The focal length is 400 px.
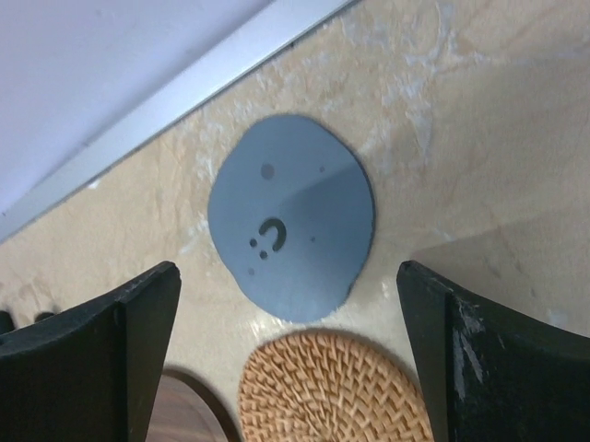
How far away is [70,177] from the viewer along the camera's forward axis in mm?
280

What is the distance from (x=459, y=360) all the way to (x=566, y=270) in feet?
0.19

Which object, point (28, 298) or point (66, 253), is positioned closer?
point (66, 253)

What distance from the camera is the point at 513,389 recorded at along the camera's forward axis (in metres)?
0.07

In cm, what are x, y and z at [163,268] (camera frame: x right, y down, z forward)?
(-4.4, 1.6, 13.4)

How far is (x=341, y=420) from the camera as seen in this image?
0.17m

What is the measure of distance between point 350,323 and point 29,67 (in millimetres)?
185

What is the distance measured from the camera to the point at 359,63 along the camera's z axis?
0.501 ft

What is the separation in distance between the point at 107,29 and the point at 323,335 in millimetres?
163

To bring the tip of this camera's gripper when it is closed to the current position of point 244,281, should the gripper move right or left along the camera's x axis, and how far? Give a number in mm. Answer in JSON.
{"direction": "left", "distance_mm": 22}

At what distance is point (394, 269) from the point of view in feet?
0.51

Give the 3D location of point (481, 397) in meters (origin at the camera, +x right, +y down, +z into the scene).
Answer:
(0.040, 0.038, 0.086)

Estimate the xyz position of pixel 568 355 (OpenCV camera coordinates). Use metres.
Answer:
(0.043, 0.021, 0.062)

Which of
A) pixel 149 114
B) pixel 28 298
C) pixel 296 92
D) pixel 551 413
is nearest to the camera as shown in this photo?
pixel 551 413

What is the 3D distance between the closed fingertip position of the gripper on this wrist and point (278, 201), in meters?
0.04

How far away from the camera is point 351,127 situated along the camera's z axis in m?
0.16

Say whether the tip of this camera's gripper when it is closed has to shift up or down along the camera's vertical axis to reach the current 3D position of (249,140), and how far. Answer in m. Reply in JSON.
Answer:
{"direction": "up", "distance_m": 0.054}

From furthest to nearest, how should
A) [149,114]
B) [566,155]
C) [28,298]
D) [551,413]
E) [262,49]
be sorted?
[28,298]
[149,114]
[262,49]
[566,155]
[551,413]

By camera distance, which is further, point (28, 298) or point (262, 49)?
point (28, 298)

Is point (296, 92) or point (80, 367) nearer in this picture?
point (80, 367)

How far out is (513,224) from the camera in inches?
5.20

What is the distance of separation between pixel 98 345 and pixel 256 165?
11.1 centimetres

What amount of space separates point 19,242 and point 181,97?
188mm

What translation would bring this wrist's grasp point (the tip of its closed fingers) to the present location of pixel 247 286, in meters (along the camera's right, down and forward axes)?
(-0.021, 0.014, 0.042)

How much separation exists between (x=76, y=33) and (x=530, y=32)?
0.17m

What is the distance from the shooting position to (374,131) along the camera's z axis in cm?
15.2

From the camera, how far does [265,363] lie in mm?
186
